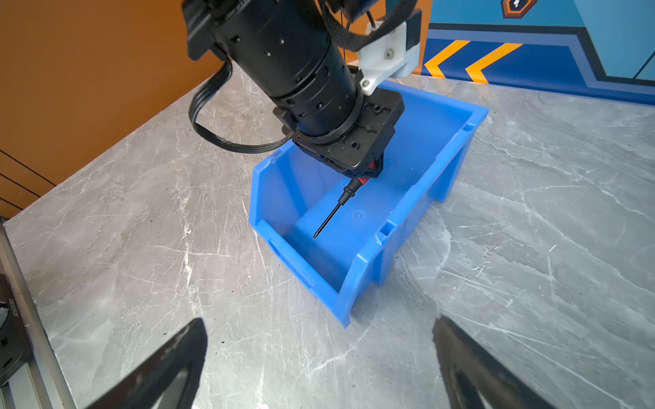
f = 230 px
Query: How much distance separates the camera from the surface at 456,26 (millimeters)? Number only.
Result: 440
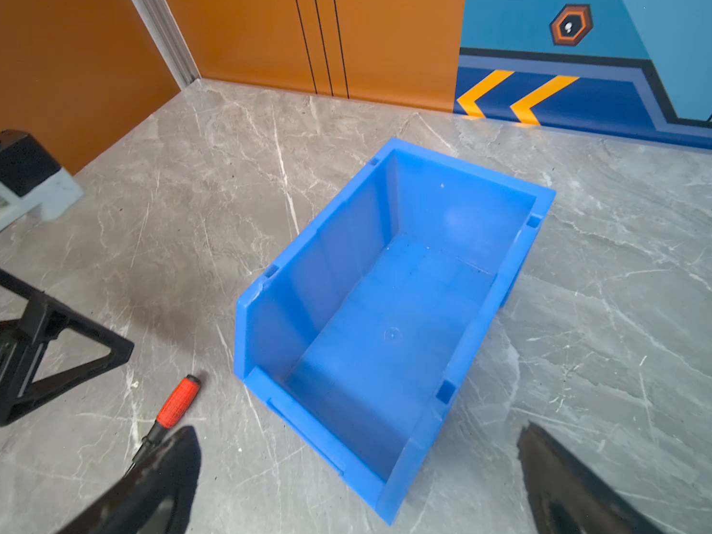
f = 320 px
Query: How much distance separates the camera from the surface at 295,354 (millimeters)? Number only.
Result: 308
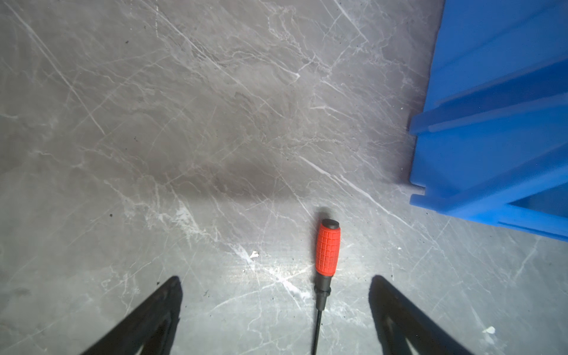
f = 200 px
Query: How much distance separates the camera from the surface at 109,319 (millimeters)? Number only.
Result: 171
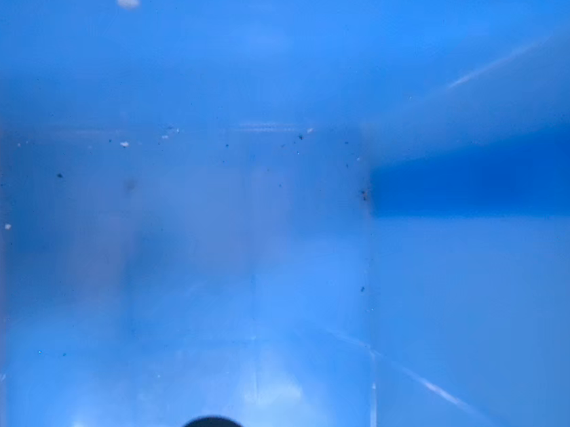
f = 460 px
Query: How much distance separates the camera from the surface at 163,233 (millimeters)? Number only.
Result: 151
